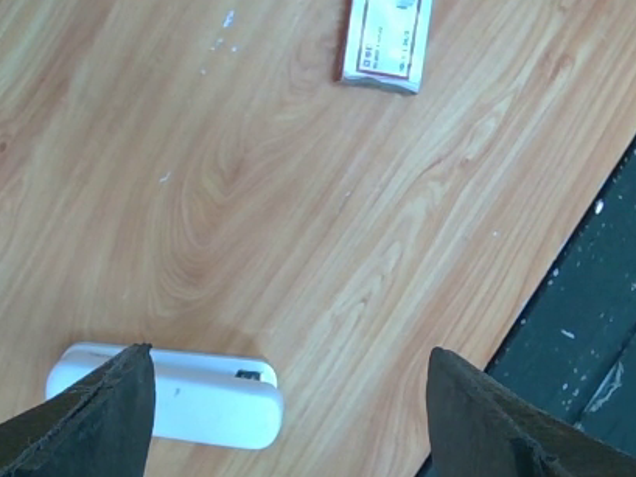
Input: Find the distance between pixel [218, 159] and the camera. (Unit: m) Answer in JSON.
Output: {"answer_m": 0.327}
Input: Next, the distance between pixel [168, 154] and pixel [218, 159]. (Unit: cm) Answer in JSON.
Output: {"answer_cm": 2.4}
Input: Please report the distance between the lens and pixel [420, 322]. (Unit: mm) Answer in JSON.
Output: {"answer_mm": 359}
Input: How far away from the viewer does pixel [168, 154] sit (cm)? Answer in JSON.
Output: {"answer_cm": 32.1}
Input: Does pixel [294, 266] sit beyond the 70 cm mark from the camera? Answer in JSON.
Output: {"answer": false}
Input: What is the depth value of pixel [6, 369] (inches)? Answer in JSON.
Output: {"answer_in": 12.5}
